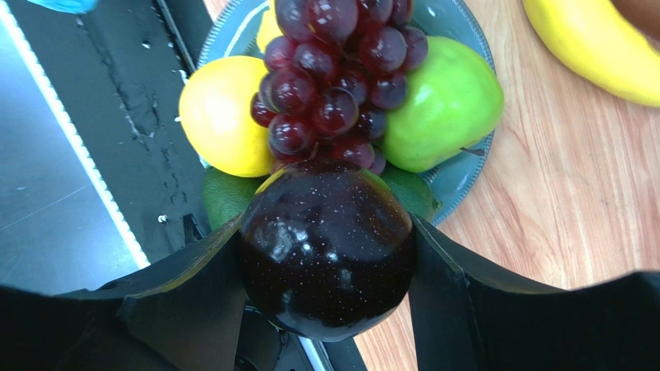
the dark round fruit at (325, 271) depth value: 10cm
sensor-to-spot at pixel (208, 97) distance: 19cm
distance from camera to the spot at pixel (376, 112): 17cm
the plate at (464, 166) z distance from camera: 24cm
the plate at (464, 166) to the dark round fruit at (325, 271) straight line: 17cm
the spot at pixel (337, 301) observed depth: 10cm
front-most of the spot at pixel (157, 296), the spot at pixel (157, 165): the spot at pixel (157, 296)
